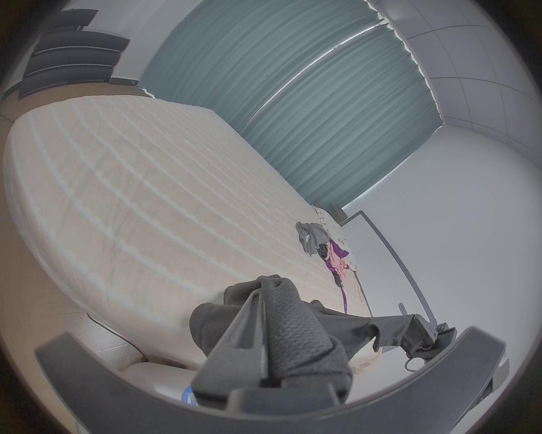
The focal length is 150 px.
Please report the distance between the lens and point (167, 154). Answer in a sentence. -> The camera sees point (167, 154) at a depth of 14.7 inches.
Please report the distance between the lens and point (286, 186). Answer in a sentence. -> The camera sees point (286, 186) at a depth of 52.2 inches.
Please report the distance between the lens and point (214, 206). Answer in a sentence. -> The camera sees point (214, 206) at a depth of 16.2 inches.
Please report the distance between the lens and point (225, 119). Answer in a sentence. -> The camera sees point (225, 119) at a depth of 56.7 inches.
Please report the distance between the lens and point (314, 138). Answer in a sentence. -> The camera sees point (314, 138) at a depth of 60.1 inches.
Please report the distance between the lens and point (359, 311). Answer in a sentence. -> The camera sees point (359, 311) at a depth of 31.5 inches.
